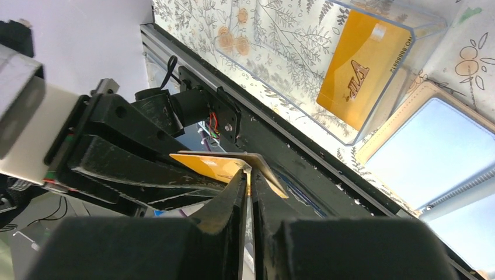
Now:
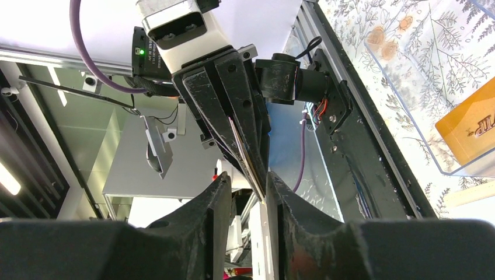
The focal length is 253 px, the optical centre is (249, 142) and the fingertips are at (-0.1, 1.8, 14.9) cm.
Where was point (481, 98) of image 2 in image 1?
[339, 64]
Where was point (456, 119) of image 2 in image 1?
[330, 90]
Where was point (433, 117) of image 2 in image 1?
[310, 91]
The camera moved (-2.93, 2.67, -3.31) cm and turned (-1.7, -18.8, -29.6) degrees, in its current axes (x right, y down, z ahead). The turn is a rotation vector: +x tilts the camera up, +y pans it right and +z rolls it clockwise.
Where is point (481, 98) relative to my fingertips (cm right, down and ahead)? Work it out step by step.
Match in image 1: (339, 64)
Lens distortion: small
Without the rotation = (339, 64) rotated by (1.7, 18.8, 29.6) degrees = (486, 130)
Parallax in y = 130 − 98 = 32 px
Pixels from centre = 130 − 142 = -12 px
Depth = (focal length × move down − pixels from centre × move ahead) / parallax = (253 × 2.67 − (-12) × (-3.31)) / 32 = (675.51 − 39.72) / 32 = 635.79 / 32 = 19.9 cm
Right of the camera ≈ 18.5 cm
Down from the camera ≈ -3.6 cm
From the fingertips = (right, down, depth) − fingertips = (18.5, -3.6, 19.9) − (-0.1, 1.8, 14.9) = (18.6, -5.4, 5.0) cm
Would the fingertips close on that exact spot? no
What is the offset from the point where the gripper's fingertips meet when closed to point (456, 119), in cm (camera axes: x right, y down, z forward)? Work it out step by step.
Match in image 1: (330, 90)
Lens distortion: small
Without the rotation = (330, 90) rotated by (1.7, 18.8, 29.6) degrees = (455, 152)
Parallax in y = 152 − 119 = 33 px
Pixels from centre = 152 − 142 = 10 px
Depth = (focal length × move down − pixels from centre × move ahead) / parallax = (253 × 2.67 − 10 × (-3.31)) / 33 = (675.51 − (-33.1)) / 33 = 708.61 / 33 = 21.5 cm
Right of the camera ≈ 17.8 cm
Down from the camera ≈ -2.0 cm
From the fingertips = (right, down, depth) − fingertips = (17.8, -2.0, 21.5) − (-0.1, 1.8, 14.9) = (17.9, -3.8, 6.6) cm
Would the fingertips close on that exact spot? no
